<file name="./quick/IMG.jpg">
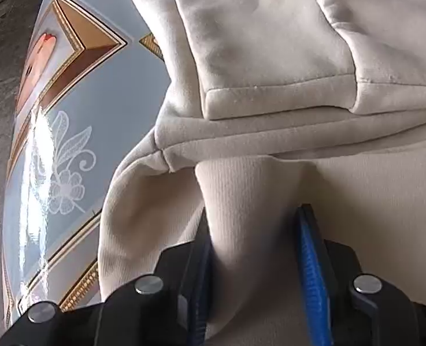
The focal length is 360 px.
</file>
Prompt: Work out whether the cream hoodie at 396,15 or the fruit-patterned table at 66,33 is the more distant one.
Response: the fruit-patterned table

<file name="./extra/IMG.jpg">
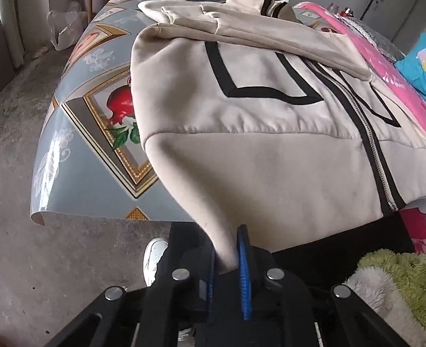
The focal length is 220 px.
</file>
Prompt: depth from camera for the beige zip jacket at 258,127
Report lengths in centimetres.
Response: around 15.6 cm

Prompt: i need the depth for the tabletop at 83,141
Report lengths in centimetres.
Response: around 13.6 cm

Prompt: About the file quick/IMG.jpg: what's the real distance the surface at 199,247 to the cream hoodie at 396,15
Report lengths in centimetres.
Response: around 14.2 cm

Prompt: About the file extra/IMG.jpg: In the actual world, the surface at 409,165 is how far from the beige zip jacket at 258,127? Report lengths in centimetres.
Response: around 23.6 cm

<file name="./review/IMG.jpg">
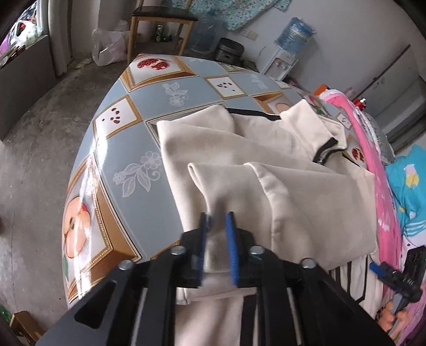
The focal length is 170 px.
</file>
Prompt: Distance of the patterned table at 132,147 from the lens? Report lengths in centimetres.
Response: around 17.0 cm

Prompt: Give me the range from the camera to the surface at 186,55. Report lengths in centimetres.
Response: around 113.2 cm

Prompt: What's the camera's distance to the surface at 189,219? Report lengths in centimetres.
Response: around 13.9 cm

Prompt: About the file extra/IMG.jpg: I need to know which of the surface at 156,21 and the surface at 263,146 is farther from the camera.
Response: the surface at 156,21

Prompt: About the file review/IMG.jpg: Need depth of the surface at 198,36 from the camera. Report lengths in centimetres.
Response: around 110.9 cm

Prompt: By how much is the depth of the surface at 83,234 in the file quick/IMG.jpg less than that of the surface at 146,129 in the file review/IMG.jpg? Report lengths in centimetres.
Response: 4.0 cm

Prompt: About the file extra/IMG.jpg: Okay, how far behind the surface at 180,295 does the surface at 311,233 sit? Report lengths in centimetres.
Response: around 6.9 cm

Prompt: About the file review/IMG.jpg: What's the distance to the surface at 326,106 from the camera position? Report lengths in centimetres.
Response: around 45.7 cm

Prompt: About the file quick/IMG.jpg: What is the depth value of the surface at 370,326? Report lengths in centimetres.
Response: around 6.8 cm

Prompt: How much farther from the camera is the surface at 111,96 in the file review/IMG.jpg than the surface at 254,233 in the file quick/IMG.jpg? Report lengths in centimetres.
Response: 9.8 cm

